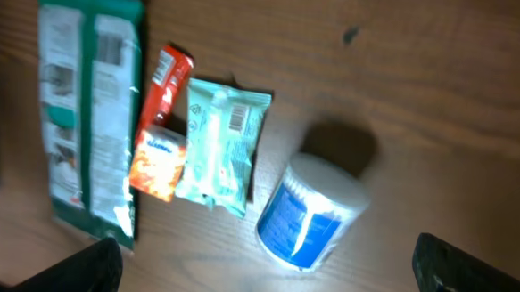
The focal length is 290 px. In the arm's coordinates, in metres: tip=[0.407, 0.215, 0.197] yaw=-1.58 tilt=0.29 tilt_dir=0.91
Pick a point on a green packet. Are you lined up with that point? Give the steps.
Green packet: at (226, 109)
Going straight down, the gripper lands at: (311, 139)
Error right in the picture: about -0.083 m
Error up in the picture: about 0.030 m
Picture right, in the arm's axes = (cos(yaw), sin(yaw)) = (cos(-1.58), sin(-1.58)) = (-0.009, -1.000)
Picture up, in the arm's axes = (-sin(yaw), cos(yaw)) = (1.000, -0.009)
Move = error right * picture right + error up * picture up = -0.083 * (-0.009, -1.000) + 0.030 * (1.000, -0.009) = (0.031, 0.083) m
Goal = tip + move = (0.407, 0.215) + (0.031, 0.083) = (0.438, 0.298) m
Length of the move = sqrt(0.031^2 + 0.083^2) = 0.089 m
Lined up (within 0.02 m)? 0.089 >= 0.02, so no
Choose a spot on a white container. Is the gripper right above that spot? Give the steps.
White container: at (317, 202)
Going straight down, the gripper lands at: (311, 139)
Error right in the picture: about 0.011 m
Error up in the picture: about -0.035 m
Picture right, in the arm's axes = (cos(yaw), sin(yaw)) = (cos(-1.58), sin(-1.58)) = (-0.009, -1.000)
Picture up, in the arm's axes = (-sin(yaw), cos(yaw)) = (1.000, -0.009)
Move = error right * picture right + error up * picture up = 0.011 * (-0.009, -1.000) + (-0.035) * (1.000, -0.009) = (-0.035, -0.011) m
Goal = tip + move = (0.407, 0.215) + (-0.035, -0.011) = (0.372, 0.204) m
Length of the move = sqrt((-0.035)^2 + (-0.011)^2) = 0.037 m
Lined up (within 0.02 m)? 0.037 >= 0.02, so no
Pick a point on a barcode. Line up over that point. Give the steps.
Barcode: at (167, 60)
Going straight down, the gripper lands at: (311, 139)
Error right in the picture: about -0.151 m
Error up in the picture: about 0.078 m
Picture right, in the arm's axes = (cos(yaw), sin(yaw)) = (cos(-1.58), sin(-1.58)) = (-0.009, -1.000)
Picture up, in the arm's axes = (-sin(yaw), cos(yaw)) = (1.000, -0.009)
Move = error right * picture right + error up * picture up = -0.151 * (-0.009, -1.000) + 0.078 * (1.000, -0.009) = (0.079, 0.150) m
Goal = tip + move = (0.407, 0.215) + (0.079, 0.150) = (0.486, 0.365) m
Length of the move = sqrt(0.079^2 + 0.150^2) = 0.170 m
Already lined up (within 0.02 m)? 0.170 >= 0.02, so no
